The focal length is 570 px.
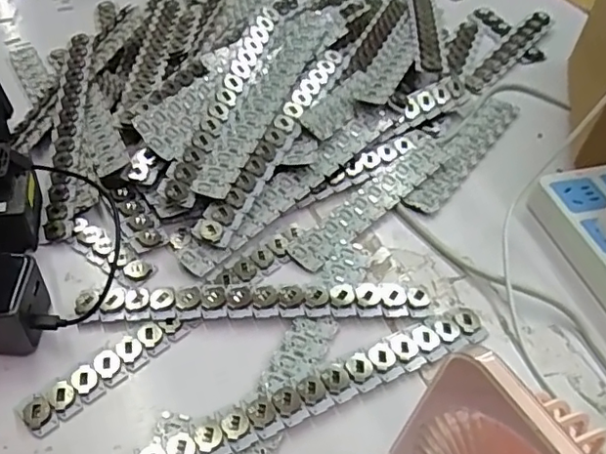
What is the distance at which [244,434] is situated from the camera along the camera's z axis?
33.0 cm

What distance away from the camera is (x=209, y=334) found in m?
0.388

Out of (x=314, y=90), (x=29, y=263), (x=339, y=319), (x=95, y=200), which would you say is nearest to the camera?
(x=29, y=263)

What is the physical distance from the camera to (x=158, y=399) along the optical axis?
1.149 feet

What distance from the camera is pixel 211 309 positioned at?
0.394 meters

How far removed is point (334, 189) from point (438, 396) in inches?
10.19

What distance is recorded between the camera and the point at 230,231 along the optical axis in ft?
1.435

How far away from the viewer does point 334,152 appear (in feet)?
1.662

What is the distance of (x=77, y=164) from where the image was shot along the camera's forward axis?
18.42 inches

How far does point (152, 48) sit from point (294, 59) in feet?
0.506

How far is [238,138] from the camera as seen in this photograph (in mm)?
484

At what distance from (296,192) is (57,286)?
0.674 feet

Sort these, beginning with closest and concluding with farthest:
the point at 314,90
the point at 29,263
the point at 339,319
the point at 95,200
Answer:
the point at 29,263 < the point at 339,319 < the point at 95,200 < the point at 314,90

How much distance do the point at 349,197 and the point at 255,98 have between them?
122 millimetres

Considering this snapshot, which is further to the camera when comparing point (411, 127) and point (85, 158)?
point (411, 127)

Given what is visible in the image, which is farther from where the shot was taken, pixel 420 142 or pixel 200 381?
pixel 420 142

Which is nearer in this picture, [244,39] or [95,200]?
[95,200]

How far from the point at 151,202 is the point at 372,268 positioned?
0.182 meters

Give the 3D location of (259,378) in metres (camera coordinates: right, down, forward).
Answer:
(-0.029, 0.099, 0.365)

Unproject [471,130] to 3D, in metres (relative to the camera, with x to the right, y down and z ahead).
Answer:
(0.146, -0.083, 0.571)

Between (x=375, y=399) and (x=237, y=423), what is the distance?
0.091m

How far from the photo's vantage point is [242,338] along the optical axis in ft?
1.268

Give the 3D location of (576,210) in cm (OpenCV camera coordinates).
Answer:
(19.8, -0.8, 47.8)
